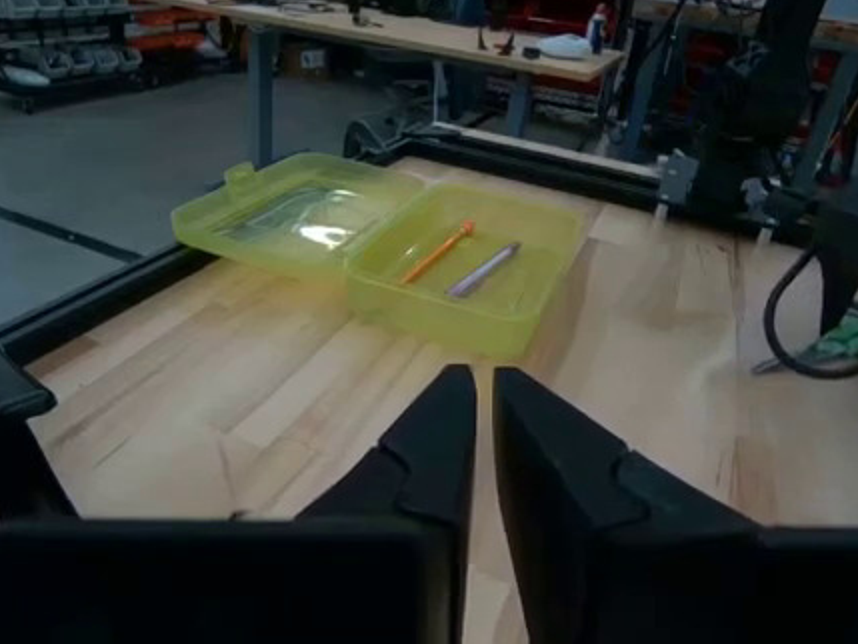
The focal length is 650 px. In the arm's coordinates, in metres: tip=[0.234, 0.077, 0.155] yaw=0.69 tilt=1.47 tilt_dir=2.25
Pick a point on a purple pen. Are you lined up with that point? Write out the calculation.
Purple pen: at (471, 283)
Going straight down, the gripper lands: below the image
Gap right in the image ≈ 0.037 m
Gap up in the image ≈ 0.369 m
Image right, in the arm's axes = (cos(yaw), sin(yaw)) = (cos(0.69), sin(0.69)) = (0.771, 0.637)
Image up, in the arm's axes = (-sin(yaw), cos(yaw)) = (-0.637, 0.771)
Move = gap right · image right + gap up · image up = 0.037 · (0.771, 0.637) + 0.369 · (-0.637, 0.771) = (-0.207, 0.308) m
Goal = tip + move = (0.234, 0.077) + (-0.207, 0.308) = (0.027, 0.385) m
Distance to move = √((-0.207)² + 0.308²) = 0.371 m
Lined up (within 0.02 m)? 0.371 ≥ 0.02, so no
